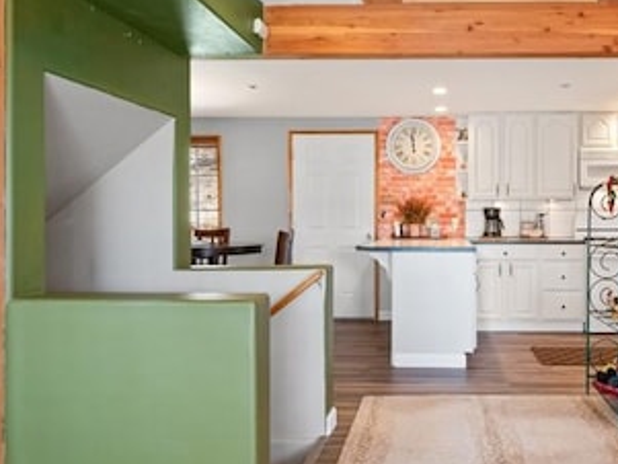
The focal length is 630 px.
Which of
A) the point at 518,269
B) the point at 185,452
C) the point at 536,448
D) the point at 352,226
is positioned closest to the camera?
the point at 185,452

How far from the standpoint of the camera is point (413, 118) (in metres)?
6.75

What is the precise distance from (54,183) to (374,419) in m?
2.02

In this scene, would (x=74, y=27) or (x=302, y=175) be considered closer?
(x=74, y=27)

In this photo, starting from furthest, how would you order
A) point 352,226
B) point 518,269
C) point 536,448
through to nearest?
point 352,226, point 518,269, point 536,448

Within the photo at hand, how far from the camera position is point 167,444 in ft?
7.22

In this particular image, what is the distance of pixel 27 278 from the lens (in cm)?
236

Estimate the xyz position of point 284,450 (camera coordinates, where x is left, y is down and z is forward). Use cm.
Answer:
(10, 111, 331)

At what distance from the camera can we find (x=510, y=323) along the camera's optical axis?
19.5 feet

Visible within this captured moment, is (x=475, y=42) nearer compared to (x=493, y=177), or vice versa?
(x=475, y=42)

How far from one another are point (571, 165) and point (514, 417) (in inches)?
137

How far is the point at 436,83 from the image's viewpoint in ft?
16.4

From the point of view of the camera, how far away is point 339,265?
6979mm

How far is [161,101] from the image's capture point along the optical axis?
3292mm

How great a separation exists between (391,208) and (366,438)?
12.8 ft

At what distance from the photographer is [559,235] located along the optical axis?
6.15m

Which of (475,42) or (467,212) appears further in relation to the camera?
(467,212)

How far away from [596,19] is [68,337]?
2.85m

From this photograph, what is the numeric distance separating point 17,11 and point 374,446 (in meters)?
2.33

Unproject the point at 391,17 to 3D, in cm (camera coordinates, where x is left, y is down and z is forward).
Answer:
(-45, -116, 337)

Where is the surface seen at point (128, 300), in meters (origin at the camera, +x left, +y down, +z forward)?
(0.57, 0.22, 2.23)

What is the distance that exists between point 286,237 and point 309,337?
2346 millimetres

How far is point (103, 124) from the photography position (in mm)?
3017
